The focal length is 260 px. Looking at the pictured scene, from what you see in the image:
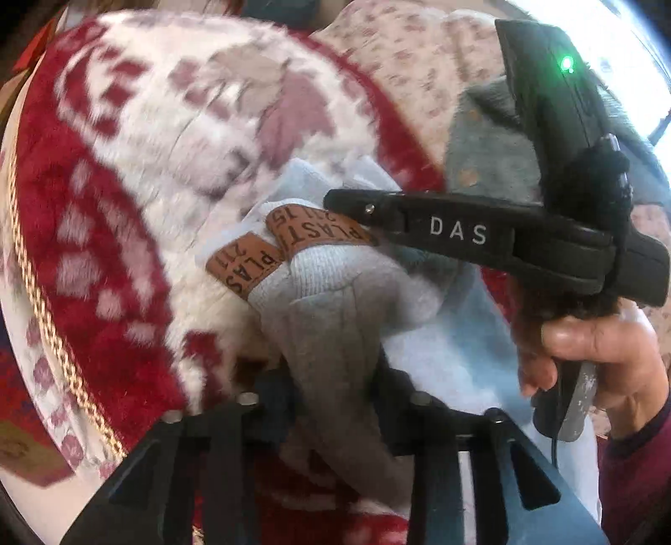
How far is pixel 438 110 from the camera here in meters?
0.350

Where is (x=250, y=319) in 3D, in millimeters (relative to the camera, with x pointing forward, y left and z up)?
(145, 49, -22)

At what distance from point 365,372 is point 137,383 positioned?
0.381 feet

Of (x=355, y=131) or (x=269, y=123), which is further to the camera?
(x=355, y=131)

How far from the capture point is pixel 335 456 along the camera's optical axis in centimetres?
10.3

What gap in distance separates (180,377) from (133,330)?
39 millimetres

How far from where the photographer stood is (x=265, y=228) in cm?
13.0

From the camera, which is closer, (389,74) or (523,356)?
(523,356)

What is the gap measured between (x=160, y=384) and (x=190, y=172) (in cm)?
13.2

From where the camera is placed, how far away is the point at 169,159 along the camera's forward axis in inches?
4.98

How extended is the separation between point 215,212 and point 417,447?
18.3 cm

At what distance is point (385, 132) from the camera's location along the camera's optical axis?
0.334 metres

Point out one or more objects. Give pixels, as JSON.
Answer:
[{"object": "pale blue pants", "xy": [447, 349]}]

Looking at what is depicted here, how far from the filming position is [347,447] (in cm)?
10.1

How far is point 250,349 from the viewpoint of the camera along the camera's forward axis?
0.134m

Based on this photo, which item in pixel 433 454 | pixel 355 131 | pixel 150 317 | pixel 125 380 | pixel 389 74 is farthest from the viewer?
pixel 389 74

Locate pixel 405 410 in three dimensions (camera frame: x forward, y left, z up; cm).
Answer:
(7.9, -2.5, -4.4)

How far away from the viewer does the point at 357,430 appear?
101 millimetres
